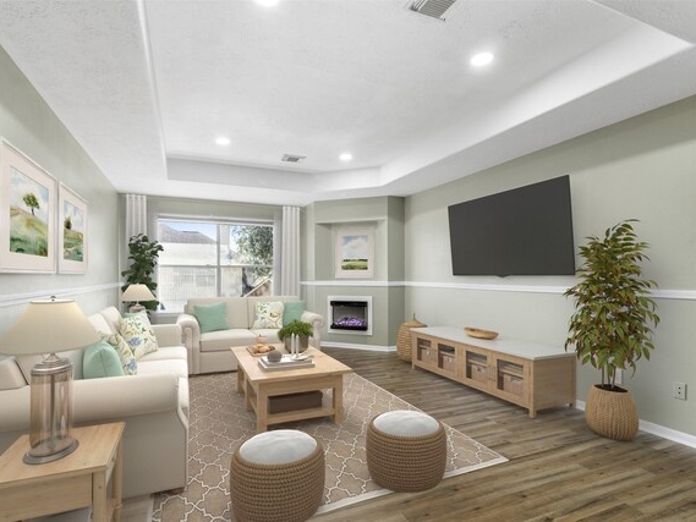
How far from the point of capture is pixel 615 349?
2.86 m

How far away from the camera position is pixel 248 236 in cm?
691

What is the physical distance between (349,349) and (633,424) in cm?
402

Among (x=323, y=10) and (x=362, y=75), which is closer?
(x=323, y=10)

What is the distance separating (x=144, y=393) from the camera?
79.6 inches

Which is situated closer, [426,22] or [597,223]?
[426,22]

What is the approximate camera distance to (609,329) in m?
2.83

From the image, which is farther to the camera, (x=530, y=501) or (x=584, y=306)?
(x=584, y=306)

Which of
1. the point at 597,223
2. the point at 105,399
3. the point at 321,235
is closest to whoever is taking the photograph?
the point at 105,399

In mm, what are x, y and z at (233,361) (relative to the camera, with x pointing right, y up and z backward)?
(-1449, -1264, -4849)

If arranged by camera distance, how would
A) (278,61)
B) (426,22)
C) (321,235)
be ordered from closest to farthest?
(426,22) → (278,61) → (321,235)

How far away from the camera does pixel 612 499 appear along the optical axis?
2114mm

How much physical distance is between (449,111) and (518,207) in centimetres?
125

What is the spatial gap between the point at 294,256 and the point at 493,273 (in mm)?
3567

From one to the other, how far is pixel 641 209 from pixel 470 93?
5.54ft

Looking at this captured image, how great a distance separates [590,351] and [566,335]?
67 centimetres

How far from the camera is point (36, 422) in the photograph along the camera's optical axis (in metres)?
1.63

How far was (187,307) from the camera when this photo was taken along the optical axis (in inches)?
213

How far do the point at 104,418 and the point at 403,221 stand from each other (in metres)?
5.09

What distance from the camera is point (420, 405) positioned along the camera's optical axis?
361 cm

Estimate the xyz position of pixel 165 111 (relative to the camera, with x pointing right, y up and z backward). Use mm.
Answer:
(-1764, 1444, -3726)

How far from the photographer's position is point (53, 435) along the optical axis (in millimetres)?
1658

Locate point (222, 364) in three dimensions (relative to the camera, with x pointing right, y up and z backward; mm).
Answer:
(-1567, -1293, -4786)
